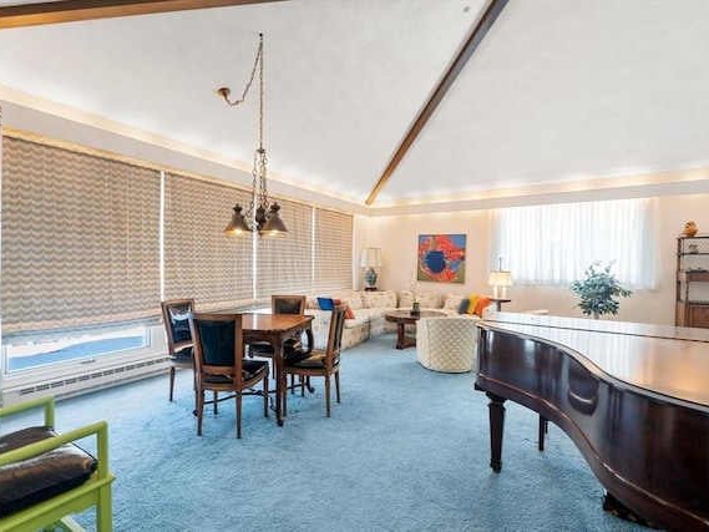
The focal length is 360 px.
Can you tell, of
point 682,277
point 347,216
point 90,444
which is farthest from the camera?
point 347,216

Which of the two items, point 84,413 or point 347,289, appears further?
point 347,289

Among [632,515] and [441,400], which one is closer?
[632,515]

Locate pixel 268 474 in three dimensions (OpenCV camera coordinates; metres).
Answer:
(-0.57, 1.37, 2.39)

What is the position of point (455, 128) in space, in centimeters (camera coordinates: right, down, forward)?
(151, -206, 554)

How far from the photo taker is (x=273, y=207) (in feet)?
10.3

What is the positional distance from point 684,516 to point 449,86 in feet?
15.1

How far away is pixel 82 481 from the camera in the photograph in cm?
146

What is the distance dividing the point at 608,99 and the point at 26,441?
6.10 m

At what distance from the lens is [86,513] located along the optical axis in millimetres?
1987

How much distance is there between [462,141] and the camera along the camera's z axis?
19.0 ft

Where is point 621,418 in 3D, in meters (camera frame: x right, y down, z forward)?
(0.95, 0.54, 1.34)

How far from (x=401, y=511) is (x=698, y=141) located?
6.13 m

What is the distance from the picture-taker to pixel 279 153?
545 cm

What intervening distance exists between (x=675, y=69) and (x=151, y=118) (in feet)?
18.7

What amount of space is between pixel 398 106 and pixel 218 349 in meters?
3.86

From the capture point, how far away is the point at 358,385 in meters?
4.18

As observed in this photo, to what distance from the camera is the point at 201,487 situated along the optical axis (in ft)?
7.31

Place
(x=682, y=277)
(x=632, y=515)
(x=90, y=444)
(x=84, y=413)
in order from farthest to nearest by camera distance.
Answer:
(x=682, y=277) > (x=84, y=413) > (x=90, y=444) > (x=632, y=515)

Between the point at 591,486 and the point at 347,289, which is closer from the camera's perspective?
the point at 591,486

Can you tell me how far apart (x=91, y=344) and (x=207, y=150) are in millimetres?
4452

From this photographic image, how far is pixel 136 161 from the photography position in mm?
4043

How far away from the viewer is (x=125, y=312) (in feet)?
12.9
